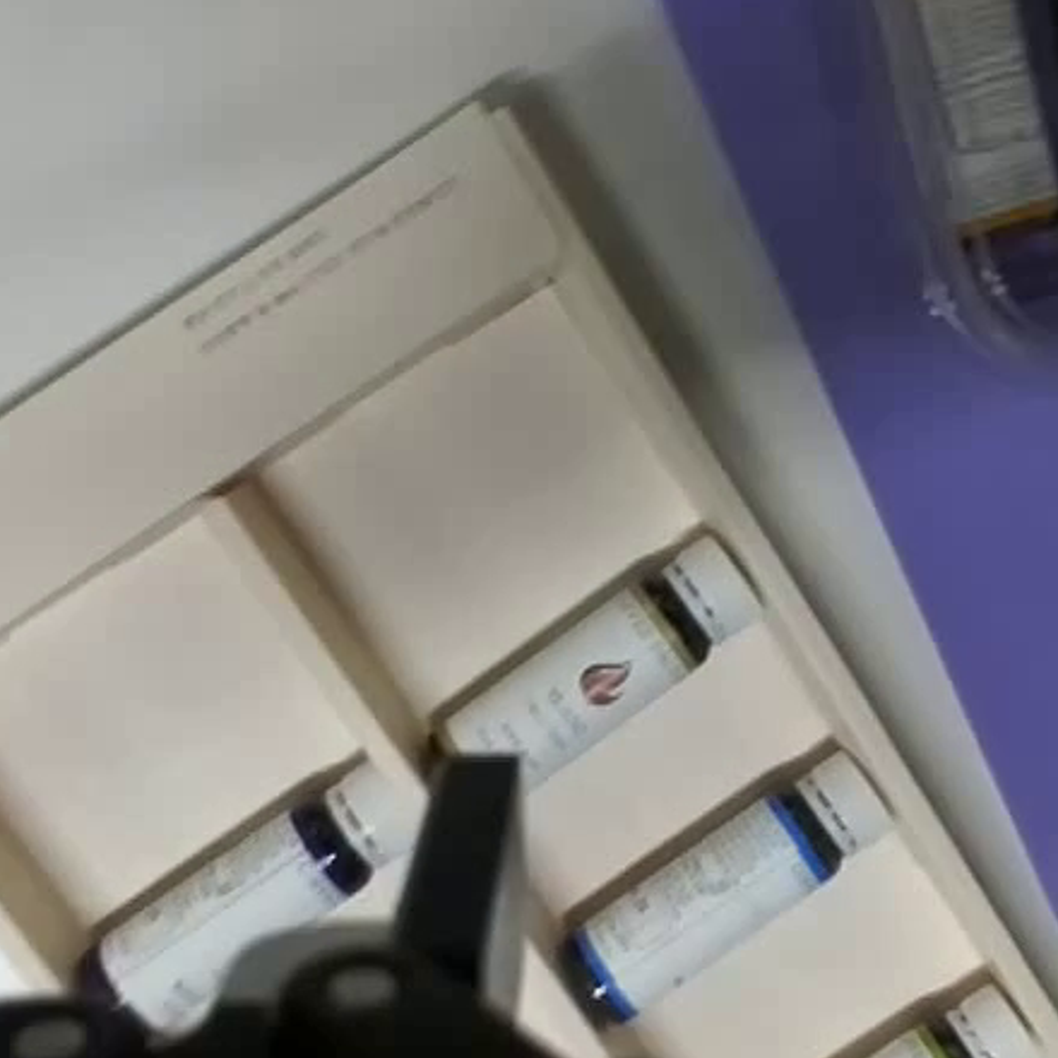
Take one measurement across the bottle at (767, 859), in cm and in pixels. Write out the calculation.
True span ≈ 8.1 cm
Edges: (575, 991), (871, 788)
Span in pixels = √((871 − 575)² + (991 − 788)²) = 359 px
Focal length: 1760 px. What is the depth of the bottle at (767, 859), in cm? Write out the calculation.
Distance from the camera = focal length × true span / span in pixels = 1760 × 8.1 / 359 = 39.7 cm
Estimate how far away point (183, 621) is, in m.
0.385
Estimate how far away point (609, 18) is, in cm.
38.9
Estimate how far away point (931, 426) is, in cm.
40.9
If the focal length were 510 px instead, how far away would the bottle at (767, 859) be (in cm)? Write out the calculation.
Distance from the camera = focal length × true span / span in pixels = 510 × 8.1 / 359 = 11.5 cm
